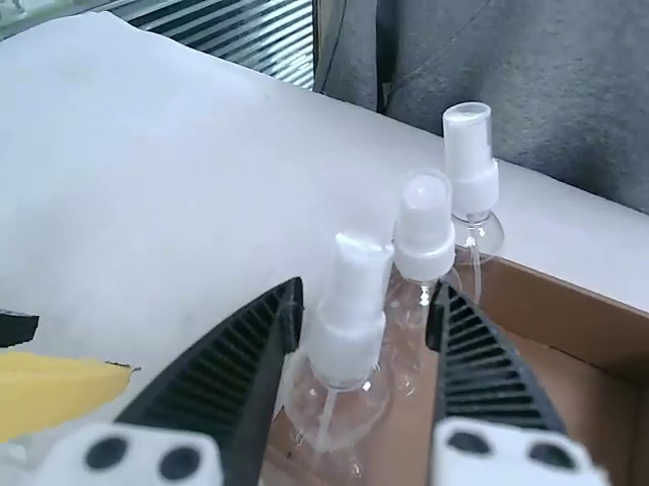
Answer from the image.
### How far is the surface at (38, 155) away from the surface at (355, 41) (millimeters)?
322 millimeters

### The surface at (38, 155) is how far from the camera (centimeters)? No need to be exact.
41 centimeters

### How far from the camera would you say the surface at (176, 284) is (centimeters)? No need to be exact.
31 centimeters

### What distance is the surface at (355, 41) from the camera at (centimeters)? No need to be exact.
47 centimeters

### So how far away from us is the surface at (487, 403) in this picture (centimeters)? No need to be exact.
9 centimeters

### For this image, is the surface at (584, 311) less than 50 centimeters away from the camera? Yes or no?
Yes

